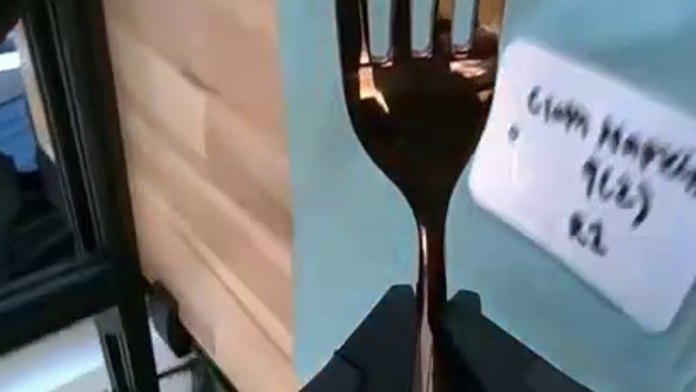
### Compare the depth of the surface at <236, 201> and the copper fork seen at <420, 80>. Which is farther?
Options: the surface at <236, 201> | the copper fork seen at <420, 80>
the surface at <236, 201>

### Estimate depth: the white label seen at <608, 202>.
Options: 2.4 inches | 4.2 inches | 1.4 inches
4.2 inches

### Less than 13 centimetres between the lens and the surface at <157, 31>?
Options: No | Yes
No

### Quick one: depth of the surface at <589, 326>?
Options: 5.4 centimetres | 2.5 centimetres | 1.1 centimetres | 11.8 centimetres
11.8 centimetres

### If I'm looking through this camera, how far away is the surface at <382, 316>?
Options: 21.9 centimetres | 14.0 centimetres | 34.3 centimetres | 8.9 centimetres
8.9 centimetres

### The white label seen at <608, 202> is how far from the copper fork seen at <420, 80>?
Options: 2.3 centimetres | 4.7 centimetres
4.7 centimetres

